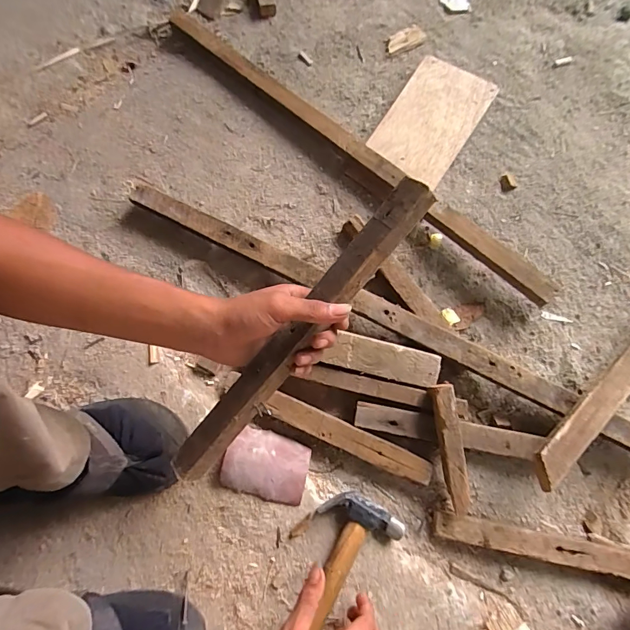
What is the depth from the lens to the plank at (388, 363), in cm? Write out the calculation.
Edges: (325, 350), (438, 379)
Physical size across the view ≈ 14.8 cm
Apparent size = √((438 - 325)² + (379 - 350)²) = 117 px
Focal length ≈ 390 px
Depth = focal length × physical size / apparent size = 390 × 14.8 / 117 = 49.3 cm
